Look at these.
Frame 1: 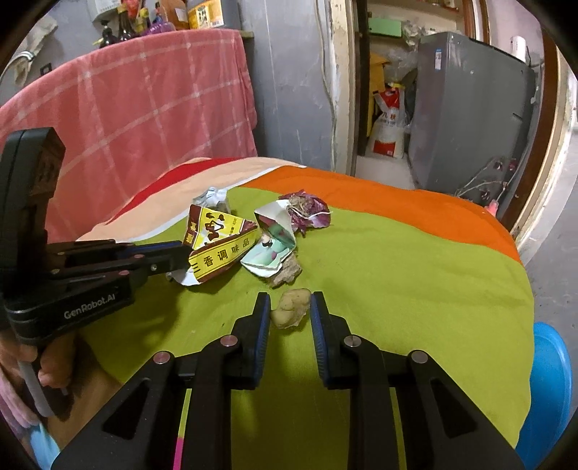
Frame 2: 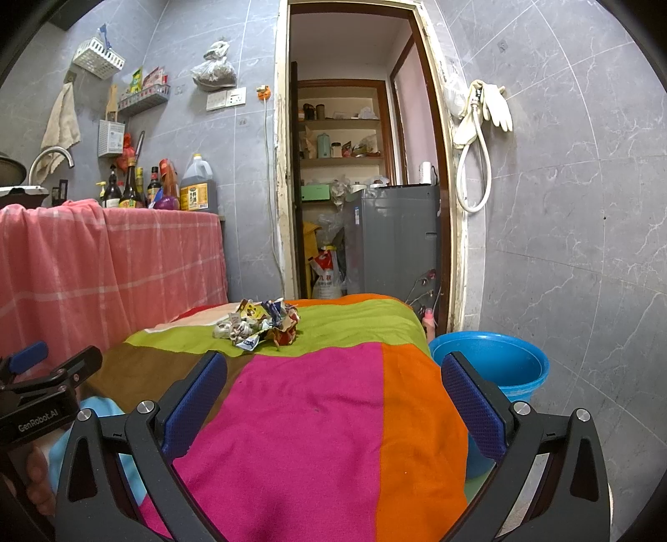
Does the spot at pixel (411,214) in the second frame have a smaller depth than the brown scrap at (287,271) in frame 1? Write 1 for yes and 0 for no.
0
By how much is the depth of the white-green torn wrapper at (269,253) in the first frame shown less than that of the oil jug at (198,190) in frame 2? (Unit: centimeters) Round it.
61 cm
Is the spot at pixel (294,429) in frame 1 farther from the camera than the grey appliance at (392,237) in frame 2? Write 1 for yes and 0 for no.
0
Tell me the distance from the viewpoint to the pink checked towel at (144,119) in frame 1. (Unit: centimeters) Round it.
25 cm
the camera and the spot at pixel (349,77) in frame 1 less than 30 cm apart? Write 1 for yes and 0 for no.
0
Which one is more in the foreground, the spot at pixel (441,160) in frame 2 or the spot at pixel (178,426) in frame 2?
the spot at pixel (178,426) in frame 2
